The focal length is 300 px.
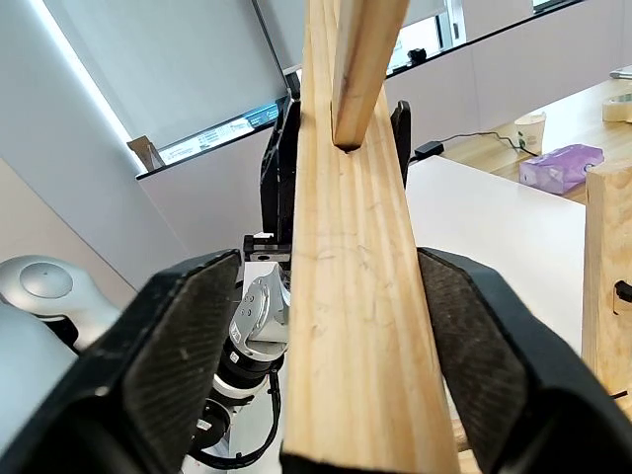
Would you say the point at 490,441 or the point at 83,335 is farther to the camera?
the point at 83,335

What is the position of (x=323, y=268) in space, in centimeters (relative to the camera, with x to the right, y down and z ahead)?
(0.0, 0.7, 8.7)

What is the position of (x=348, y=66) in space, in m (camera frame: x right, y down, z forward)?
(0.007, -0.049, 0.083)

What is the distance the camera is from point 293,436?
0.217 feet

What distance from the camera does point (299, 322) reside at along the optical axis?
0.260ft

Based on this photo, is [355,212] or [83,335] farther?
[83,335]

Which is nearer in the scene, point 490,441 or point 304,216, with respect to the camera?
point 490,441

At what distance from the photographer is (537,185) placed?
0.68 meters

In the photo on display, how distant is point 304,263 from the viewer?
0.09 m

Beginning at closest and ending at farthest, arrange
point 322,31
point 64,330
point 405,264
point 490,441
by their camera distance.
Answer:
point 490,441 → point 405,264 → point 322,31 → point 64,330

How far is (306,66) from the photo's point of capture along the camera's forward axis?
137mm

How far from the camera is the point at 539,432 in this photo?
2.03 inches

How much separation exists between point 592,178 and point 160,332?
293 mm

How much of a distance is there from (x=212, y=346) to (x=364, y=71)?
0.283ft

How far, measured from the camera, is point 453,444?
67 mm

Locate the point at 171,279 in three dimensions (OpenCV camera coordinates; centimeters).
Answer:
(-3.6, 0.8, 7.1)

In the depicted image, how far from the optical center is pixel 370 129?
0.383 ft

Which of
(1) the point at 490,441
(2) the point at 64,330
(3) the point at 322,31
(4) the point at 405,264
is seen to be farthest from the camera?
(2) the point at 64,330

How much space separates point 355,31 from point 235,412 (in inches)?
13.01

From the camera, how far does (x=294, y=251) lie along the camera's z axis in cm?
9.1

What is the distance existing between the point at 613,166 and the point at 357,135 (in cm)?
23.1

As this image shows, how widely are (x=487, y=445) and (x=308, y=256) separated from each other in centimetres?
6.0
